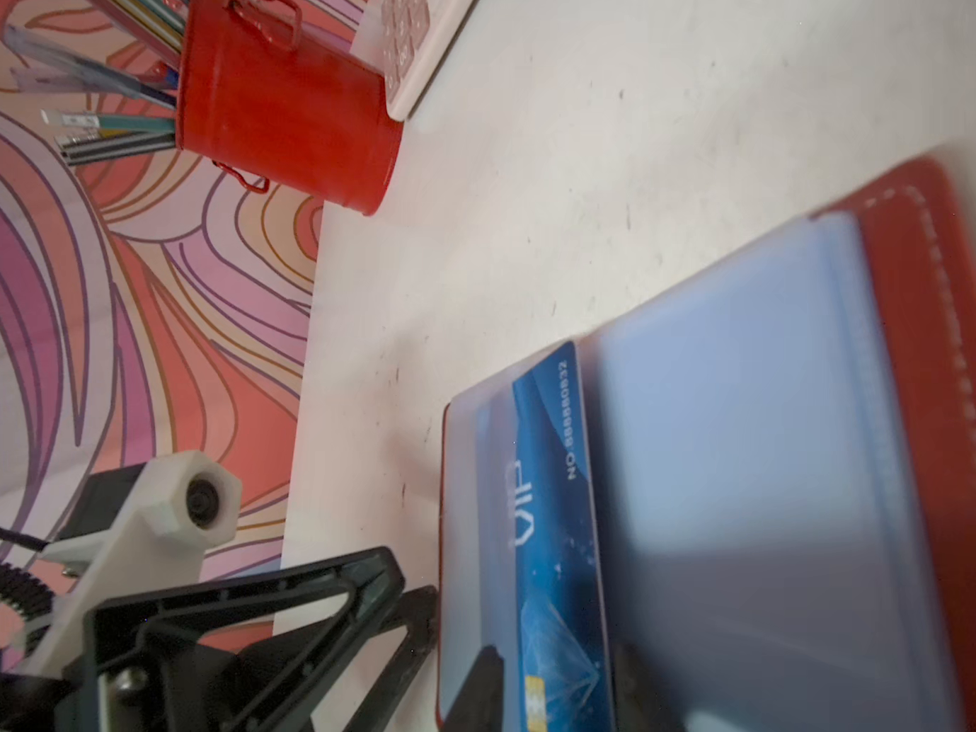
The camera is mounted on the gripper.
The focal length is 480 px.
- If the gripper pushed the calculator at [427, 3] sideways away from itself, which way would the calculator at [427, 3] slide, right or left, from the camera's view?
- Left
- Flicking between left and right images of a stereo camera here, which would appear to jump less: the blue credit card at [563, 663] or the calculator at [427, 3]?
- The calculator
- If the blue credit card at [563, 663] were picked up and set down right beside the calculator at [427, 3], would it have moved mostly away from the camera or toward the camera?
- Away from the camera
